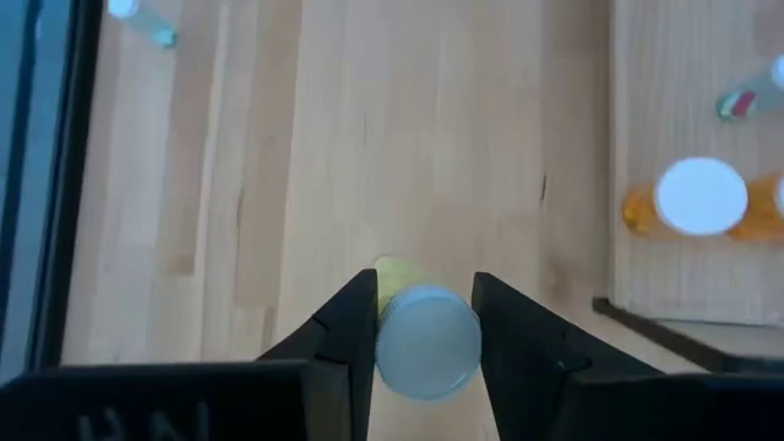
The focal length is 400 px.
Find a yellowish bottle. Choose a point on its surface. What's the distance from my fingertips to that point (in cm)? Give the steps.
Where the fingertips would meet: at (432, 294), depth ≈ 11.0 cm
Yellowish bottle: at (425, 338), depth ≈ 9.0 cm
Ahead = object depth − fingertip depth = 9.0 − 11.0 = -2.0 cm
Right of the fingertips ≈ -0.3 cm
Down from the fingertips ≈ 0.7 cm
Total distance = √(ahead² + right² + down²) = √((-2.0)² + (-0.3)² + 0.7²) = 2.1 cm
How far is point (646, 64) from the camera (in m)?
0.297
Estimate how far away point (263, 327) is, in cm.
38.0
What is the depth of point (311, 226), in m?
0.380
